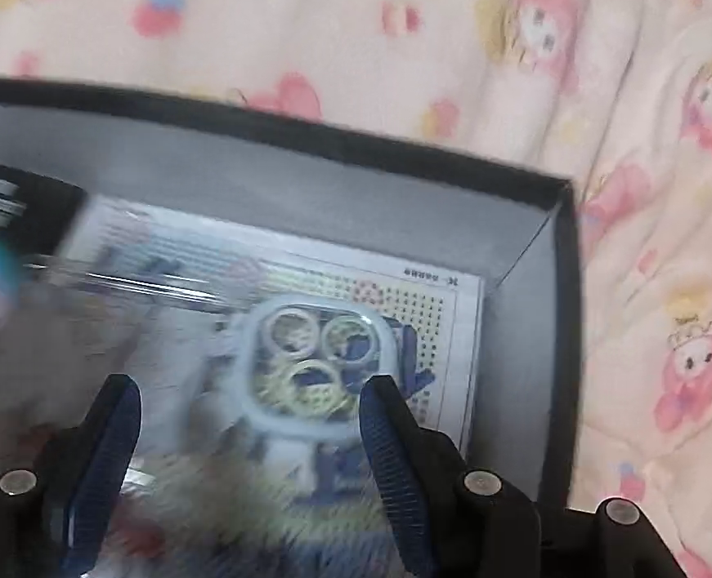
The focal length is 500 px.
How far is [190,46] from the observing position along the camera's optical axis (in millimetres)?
248

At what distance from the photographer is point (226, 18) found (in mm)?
252

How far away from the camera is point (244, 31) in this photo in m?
0.253

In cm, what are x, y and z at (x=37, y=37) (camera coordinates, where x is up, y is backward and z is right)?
(16.1, -24.4, -19.6)

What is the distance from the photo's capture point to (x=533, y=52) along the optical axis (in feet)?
0.947

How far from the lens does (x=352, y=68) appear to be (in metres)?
0.259

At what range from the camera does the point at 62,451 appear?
7.6 centimetres

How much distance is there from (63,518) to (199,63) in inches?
9.75

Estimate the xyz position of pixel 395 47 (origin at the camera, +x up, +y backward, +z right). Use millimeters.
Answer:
(135, -264, 27)

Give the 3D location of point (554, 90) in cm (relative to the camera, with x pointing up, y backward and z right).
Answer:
(12.4, -29.4, 13.5)

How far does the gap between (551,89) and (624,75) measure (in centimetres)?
8.4

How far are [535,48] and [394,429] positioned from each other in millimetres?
286

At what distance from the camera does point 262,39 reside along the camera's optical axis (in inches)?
9.98

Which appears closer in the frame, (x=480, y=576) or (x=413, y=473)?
(x=480, y=576)

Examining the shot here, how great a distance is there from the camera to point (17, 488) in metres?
0.065

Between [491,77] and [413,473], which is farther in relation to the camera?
[491,77]

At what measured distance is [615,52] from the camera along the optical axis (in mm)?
315

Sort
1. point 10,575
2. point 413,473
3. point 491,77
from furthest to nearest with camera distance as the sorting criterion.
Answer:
point 491,77 → point 413,473 → point 10,575

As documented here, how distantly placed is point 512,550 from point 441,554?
1.1cm

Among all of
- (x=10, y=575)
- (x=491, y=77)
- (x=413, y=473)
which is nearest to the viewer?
(x=10, y=575)

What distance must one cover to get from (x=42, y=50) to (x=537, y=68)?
0.316 metres

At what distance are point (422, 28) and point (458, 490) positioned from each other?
26.6 cm

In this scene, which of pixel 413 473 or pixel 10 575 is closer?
pixel 10 575
